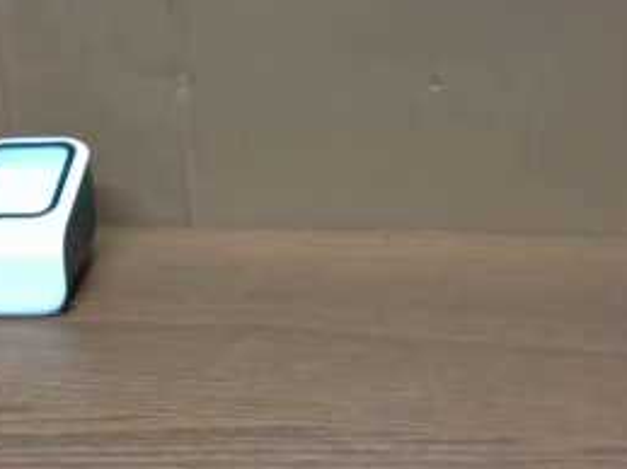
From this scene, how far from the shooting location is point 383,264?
57.3 cm

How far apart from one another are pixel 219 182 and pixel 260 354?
0.657 feet

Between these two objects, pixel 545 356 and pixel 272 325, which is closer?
pixel 545 356

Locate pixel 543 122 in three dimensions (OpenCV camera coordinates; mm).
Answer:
(164, -80, 581)

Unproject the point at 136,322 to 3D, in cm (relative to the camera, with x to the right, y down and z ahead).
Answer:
(-11.6, 5.8, 50.5)

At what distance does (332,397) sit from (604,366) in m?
0.155

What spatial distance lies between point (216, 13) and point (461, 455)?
0.361m

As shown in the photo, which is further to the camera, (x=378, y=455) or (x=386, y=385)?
(x=386, y=385)

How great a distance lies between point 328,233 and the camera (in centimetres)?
63.0

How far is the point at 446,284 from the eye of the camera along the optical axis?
0.548 meters

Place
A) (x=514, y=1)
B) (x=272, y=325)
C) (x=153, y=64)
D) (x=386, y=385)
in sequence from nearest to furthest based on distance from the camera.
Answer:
(x=386, y=385) < (x=272, y=325) < (x=514, y=1) < (x=153, y=64)

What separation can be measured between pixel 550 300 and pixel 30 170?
364mm

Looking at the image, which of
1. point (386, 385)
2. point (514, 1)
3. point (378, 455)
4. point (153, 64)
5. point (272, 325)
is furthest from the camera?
point (153, 64)

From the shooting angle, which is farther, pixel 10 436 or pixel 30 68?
pixel 30 68

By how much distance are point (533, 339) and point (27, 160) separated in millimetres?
362

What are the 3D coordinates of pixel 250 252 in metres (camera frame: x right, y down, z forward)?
(-0.049, 0.014, 0.599)

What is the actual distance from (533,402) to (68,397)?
0.253 metres

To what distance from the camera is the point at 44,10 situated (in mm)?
591

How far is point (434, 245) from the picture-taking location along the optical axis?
1.976 ft

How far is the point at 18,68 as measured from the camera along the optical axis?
61.2 centimetres

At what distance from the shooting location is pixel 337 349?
1.547ft

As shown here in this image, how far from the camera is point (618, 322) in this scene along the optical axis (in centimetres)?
49.7

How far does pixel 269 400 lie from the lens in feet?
1.397
